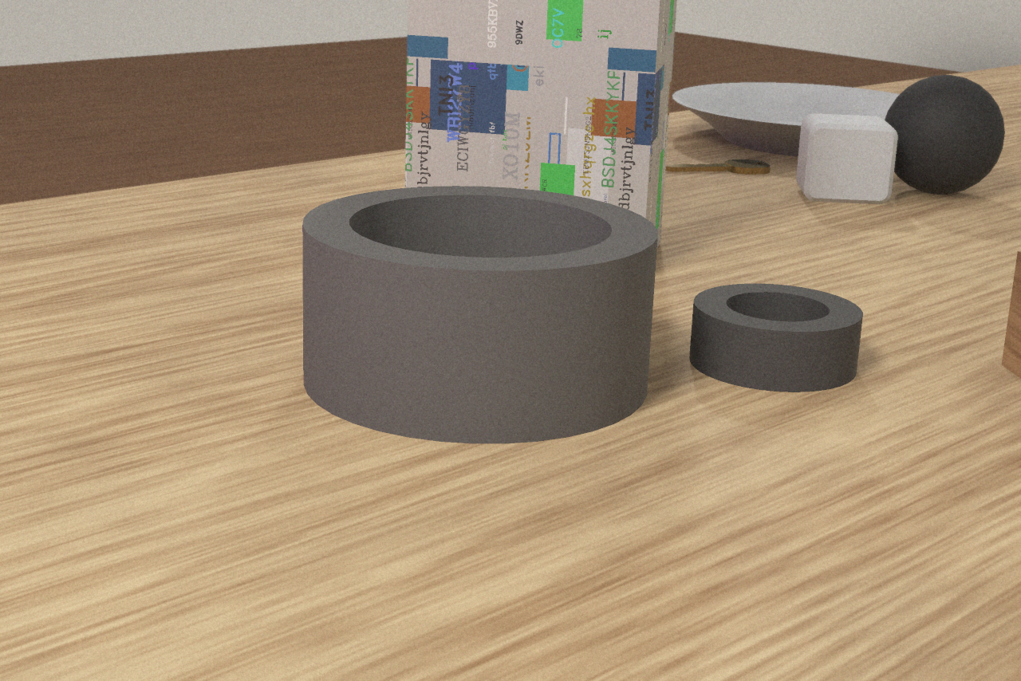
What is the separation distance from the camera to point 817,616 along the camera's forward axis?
32.2 cm

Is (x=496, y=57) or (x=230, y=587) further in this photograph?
(x=496, y=57)

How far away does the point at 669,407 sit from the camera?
0.440 metres

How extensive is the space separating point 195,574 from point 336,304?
0.346 ft

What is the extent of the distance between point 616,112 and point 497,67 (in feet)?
0.153

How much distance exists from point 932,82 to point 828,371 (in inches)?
12.11

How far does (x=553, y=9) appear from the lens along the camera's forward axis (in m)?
0.546

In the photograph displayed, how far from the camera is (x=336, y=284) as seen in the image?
41.2 cm

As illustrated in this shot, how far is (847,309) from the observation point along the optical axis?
0.474 meters

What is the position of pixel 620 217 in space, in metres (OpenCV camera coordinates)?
(0.033, -0.037, 0.456)

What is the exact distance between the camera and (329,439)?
1.334 feet

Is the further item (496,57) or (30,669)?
(496,57)

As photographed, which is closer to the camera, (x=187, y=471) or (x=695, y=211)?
(x=187, y=471)

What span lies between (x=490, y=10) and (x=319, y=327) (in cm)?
17.8

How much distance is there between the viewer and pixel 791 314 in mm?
491

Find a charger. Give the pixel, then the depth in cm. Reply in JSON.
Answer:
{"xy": [846, 159], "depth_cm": 70.3}

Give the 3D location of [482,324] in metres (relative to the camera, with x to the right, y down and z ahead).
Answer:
(-0.007, -0.004, 0.397)

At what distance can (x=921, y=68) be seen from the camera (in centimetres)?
587.5
